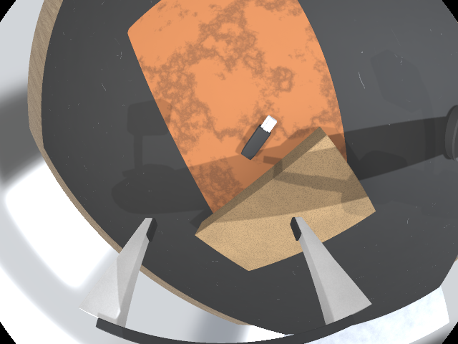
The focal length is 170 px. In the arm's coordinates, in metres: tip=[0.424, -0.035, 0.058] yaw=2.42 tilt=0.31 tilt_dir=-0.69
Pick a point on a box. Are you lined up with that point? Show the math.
Box: at (283, 196)
Where the gripper would land: (249, 159)
Offset right in the image ≈ 0.046 m
Offset up in the image ≈ -0.028 m
Image right, in the arm's axes = (cos(yaw), sin(yaw)) = (cos(2.42), sin(2.42)) = (-0.751, 0.661)
Image up, in the arm's axes = (-sin(yaw), cos(yaw)) = (-0.661, -0.751)
Move = offset right · image right + offset up · image up = 0.046 · (-0.751, 0.661) + (-0.028) · (-0.661, -0.751) = (-0.016, 0.051) m
Target = tip + move = (0.424, -0.035) + (-0.016, 0.051) = (0.408, 0.016) m
Distance to move = √((-0.016)² + 0.051²) = 0.053 m
Lined up (within 0.02 m)? 0.053 ≥ 0.02, so no
